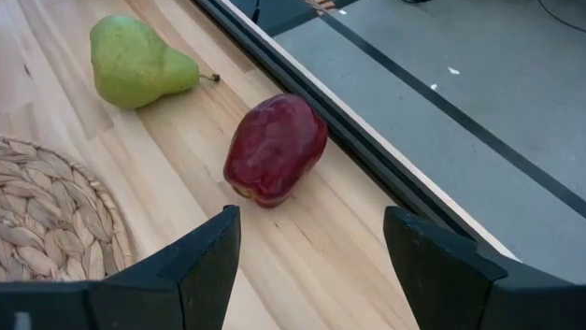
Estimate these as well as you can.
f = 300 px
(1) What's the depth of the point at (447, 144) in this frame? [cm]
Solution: About 130.3 centimeters from the camera.
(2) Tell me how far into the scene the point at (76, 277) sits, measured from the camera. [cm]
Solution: It's roughly 20.3 centimeters from the lens.
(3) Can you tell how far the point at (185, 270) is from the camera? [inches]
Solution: Close to 2.4 inches.
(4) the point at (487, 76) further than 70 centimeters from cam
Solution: Yes.
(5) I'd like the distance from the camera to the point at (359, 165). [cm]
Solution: That's 26.8 centimeters.
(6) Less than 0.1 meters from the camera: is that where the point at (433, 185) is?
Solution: No.
